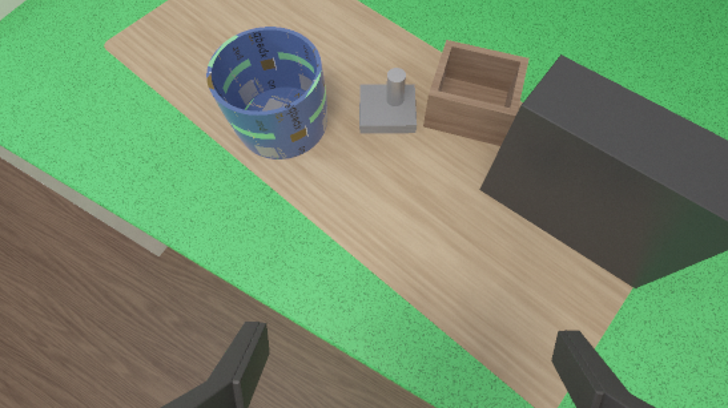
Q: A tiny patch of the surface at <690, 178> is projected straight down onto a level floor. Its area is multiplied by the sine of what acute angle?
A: 90 degrees
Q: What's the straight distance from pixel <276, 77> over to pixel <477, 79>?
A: 9 in
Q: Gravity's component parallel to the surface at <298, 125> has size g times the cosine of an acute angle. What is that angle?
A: 1 degree
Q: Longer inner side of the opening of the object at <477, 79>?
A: 3 in
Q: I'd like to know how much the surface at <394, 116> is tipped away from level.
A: 0 degrees
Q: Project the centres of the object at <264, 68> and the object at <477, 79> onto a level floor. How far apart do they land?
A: 9 in
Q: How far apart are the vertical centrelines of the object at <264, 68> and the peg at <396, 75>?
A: 5 in
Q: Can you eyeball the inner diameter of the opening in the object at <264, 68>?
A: 4 in
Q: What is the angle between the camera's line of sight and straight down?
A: 26 degrees
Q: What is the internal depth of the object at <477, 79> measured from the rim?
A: 2 in
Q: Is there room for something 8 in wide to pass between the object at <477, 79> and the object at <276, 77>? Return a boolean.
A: false
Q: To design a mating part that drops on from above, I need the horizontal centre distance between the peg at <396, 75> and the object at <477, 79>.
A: 4 in
